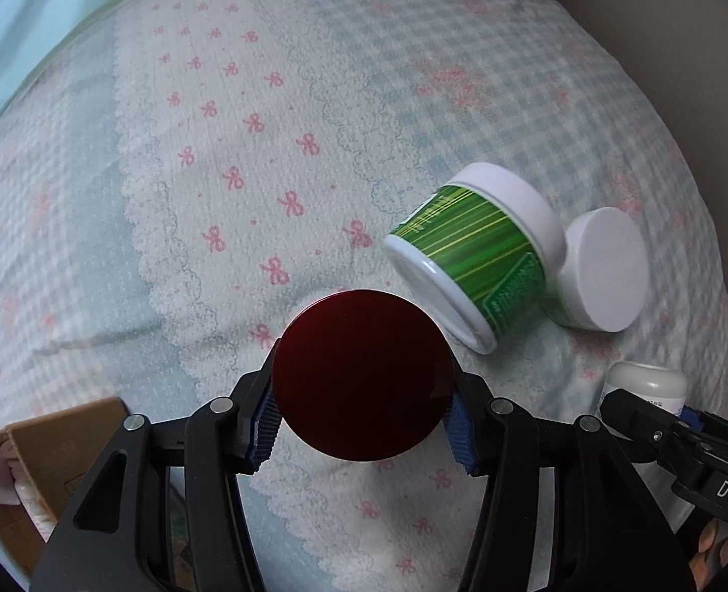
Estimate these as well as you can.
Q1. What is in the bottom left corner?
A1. It is an open brown cardboard box.

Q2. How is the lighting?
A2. Dim and soft

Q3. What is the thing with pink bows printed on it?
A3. A quilt or bedspread

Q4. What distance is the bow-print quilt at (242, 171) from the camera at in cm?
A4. 15.5 cm

